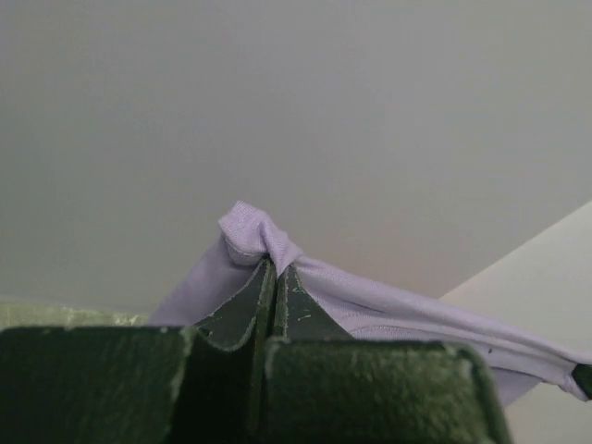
Estimate the distance from the camera to point (153, 18).
=> 0.323 m
Estimate the extra distance from the camera to point (138, 300) compared with point (223, 104).
=> 0.240 m
Estimate the distance from the camera to point (351, 84).
=> 0.418 m
Work out how far point (207, 272) is from the camera's viewpoint.
=> 0.173 m
Depth of point (475, 217) from the viewer?
=> 0.690 m
Camera distance of point (587, 232)?
=> 0.717 m
